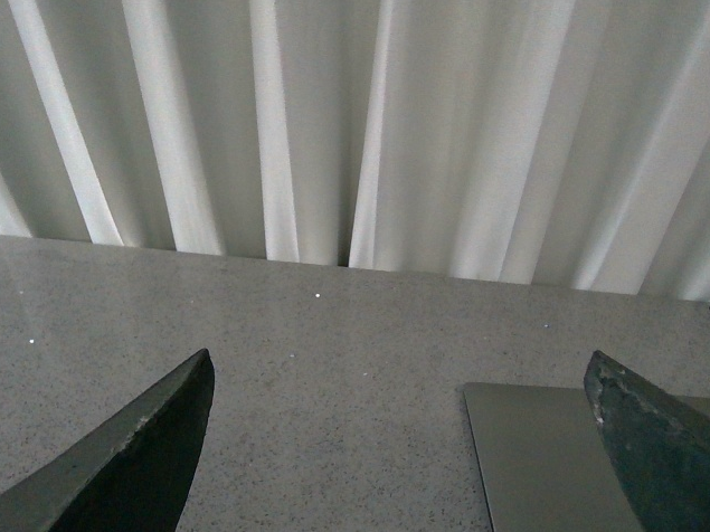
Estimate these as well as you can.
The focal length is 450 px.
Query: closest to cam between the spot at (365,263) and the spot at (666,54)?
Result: Between the spot at (666,54) and the spot at (365,263), the nearer to the camera turns out to be the spot at (666,54).
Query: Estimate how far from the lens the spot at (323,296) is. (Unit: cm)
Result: Measured from the camera, the spot at (323,296) is 61.7 cm away.
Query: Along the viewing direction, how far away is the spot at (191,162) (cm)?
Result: From the lens, the spot at (191,162) is about 60.8 cm away.
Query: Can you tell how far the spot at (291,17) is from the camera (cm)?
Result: The camera is separated from the spot at (291,17) by 49.0 cm.
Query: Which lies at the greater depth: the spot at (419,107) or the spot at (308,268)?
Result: Comparing the spot at (308,268) and the spot at (419,107), the more distant object is the spot at (308,268).
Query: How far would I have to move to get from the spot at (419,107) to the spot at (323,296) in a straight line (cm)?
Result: The Euclidean distance from the spot at (419,107) to the spot at (323,296) measures 27.6 cm.
